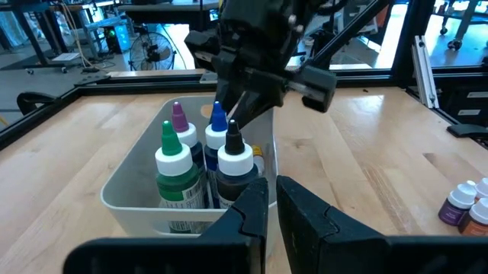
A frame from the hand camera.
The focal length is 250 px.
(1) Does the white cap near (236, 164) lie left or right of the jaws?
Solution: left
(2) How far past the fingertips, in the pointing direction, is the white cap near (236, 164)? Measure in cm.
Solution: 5.6
